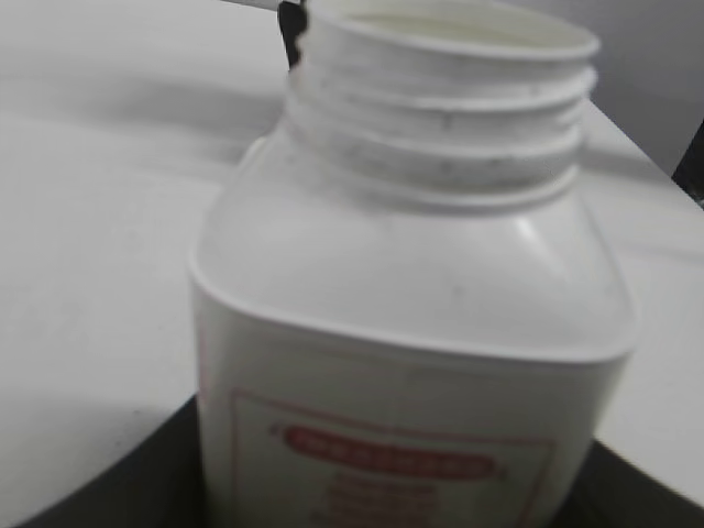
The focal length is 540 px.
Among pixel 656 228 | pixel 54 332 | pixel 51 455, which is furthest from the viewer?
pixel 656 228

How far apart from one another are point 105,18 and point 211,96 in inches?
6.91

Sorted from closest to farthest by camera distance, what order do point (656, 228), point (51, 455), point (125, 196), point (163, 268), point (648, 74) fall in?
1. point (51, 455)
2. point (163, 268)
3. point (125, 196)
4. point (656, 228)
5. point (648, 74)

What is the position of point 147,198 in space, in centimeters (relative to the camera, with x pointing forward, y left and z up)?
(24.2, 9.1, 2.1)

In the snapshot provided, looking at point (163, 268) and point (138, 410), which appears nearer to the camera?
point (138, 410)

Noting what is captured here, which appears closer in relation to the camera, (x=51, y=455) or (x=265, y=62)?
(x=51, y=455)

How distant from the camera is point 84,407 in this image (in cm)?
14.3

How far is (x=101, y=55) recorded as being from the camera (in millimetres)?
385

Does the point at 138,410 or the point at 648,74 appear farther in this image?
the point at 648,74

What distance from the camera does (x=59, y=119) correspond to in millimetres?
291

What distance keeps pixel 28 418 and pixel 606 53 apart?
2.196 feet

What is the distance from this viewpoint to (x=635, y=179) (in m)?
0.392

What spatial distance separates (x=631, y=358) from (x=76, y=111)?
0.989 ft

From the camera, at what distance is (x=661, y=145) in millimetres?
671

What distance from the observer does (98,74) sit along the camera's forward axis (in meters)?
0.356

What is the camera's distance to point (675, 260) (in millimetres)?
296

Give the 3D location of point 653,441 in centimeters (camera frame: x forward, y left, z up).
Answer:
(17.8, -9.9, -6.4)

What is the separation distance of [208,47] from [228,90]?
0.324 feet

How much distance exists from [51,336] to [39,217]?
72 millimetres

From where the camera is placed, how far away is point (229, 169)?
0.925 feet

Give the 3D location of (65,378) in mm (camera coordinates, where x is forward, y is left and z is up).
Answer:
(150, 79, -36)

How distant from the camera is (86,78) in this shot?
1.132 ft

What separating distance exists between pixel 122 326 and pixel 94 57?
28.1 cm
